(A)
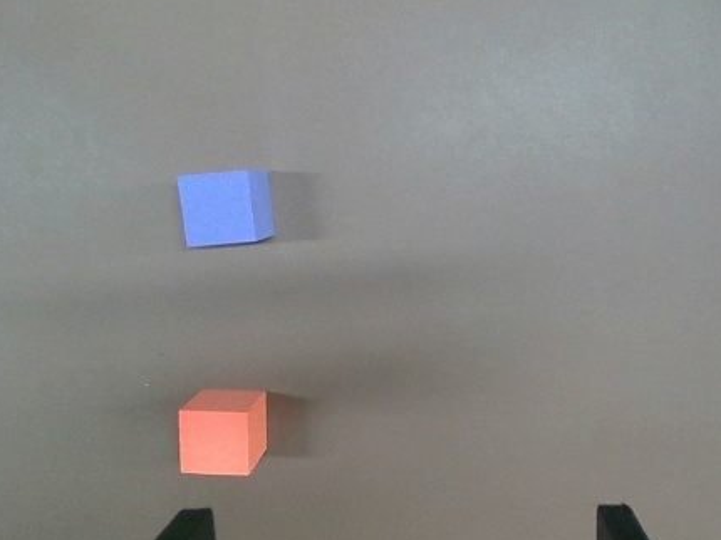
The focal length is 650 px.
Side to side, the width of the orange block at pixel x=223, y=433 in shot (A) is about 79 mm.
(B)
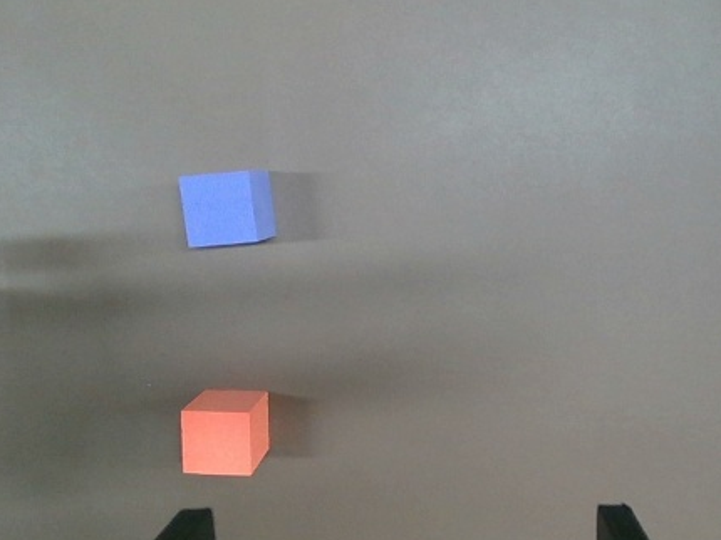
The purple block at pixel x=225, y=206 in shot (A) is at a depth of 535 mm.
